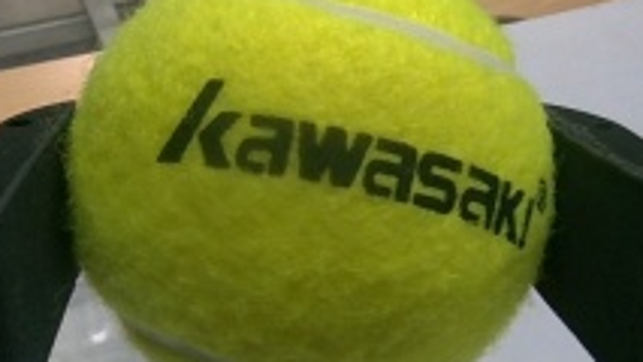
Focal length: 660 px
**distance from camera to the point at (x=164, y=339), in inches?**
Depth: 3 inches.

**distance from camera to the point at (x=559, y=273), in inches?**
Depth: 4 inches.

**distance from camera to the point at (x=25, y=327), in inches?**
Depth: 3 inches.

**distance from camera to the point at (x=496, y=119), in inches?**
Depth: 3 inches.

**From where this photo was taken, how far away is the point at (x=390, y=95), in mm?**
That's 63 millimetres.

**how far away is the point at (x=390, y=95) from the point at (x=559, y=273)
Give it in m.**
approx 0.05 metres

